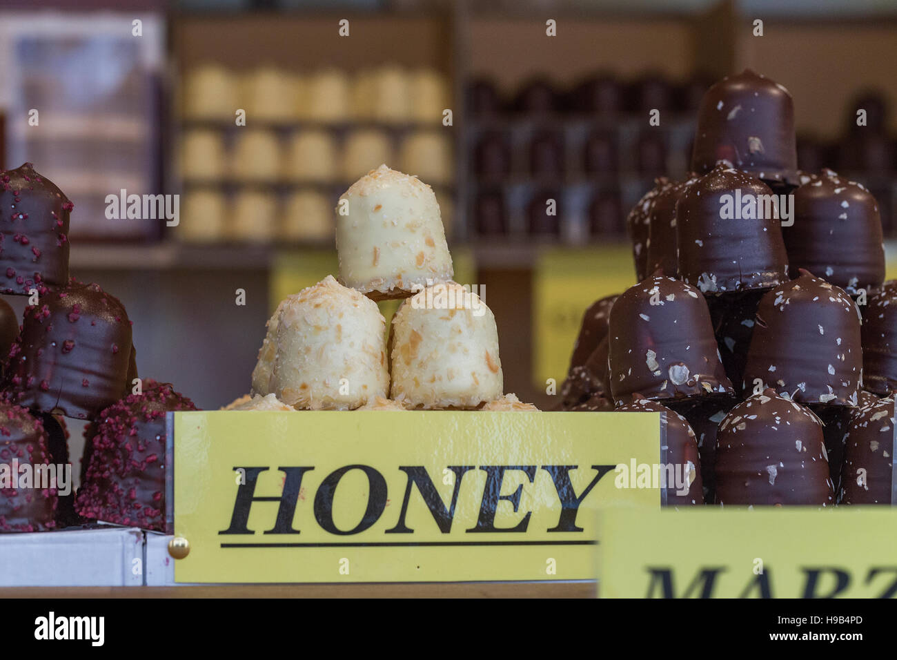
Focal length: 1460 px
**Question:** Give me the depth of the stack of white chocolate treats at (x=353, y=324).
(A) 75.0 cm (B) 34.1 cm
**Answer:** A

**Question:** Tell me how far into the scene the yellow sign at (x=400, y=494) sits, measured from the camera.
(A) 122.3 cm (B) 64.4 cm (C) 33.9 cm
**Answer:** B

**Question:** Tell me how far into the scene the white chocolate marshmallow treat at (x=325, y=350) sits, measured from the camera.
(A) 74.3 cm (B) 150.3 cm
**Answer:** A

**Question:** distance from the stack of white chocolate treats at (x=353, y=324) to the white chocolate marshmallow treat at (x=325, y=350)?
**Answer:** 2.1 cm

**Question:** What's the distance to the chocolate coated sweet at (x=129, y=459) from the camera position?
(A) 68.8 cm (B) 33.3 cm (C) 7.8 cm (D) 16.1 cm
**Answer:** A

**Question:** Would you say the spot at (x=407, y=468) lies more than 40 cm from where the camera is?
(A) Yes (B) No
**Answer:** A

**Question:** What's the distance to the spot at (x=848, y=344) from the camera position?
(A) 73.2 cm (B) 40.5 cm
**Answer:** A

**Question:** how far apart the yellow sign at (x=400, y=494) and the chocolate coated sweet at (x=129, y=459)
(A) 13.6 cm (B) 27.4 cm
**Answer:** A

